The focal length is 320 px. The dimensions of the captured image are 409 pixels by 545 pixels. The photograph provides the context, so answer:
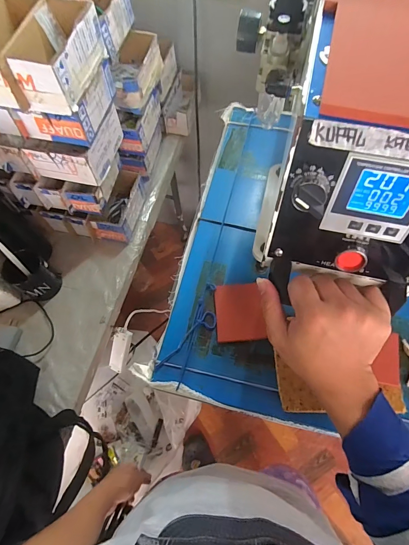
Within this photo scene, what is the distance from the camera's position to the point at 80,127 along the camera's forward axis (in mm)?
568

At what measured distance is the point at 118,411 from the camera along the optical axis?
0.999 metres

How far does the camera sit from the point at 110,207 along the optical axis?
2.737ft

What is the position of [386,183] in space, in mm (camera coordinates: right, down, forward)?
(139, -67, 240)

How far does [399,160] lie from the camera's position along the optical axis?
226 mm

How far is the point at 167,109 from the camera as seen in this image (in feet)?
2.956

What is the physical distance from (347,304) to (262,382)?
22.6cm

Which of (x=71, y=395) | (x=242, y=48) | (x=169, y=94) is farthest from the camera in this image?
(x=169, y=94)

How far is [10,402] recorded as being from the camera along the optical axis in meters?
0.542

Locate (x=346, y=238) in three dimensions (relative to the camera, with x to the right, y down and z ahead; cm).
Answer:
(13.0, -3.1, 28.6)

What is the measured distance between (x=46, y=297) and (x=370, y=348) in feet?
2.257

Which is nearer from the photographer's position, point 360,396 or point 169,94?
point 360,396

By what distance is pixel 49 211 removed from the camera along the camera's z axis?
745 millimetres

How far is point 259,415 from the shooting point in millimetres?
444

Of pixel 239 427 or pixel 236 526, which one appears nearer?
pixel 236 526

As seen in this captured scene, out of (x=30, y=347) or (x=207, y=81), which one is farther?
(x=207, y=81)

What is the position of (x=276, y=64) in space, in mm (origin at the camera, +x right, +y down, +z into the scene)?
(79, -226, 354)

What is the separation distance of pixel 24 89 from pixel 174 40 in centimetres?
59.9

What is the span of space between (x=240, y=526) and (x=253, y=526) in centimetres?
1.3

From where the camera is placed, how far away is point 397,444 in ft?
0.872

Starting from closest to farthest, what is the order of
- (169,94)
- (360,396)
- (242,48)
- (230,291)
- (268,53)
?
1. (360,396)
2. (268,53)
3. (242,48)
4. (230,291)
5. (169,94)

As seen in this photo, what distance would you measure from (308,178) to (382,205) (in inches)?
2.52

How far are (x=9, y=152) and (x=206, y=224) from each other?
41.5 cm
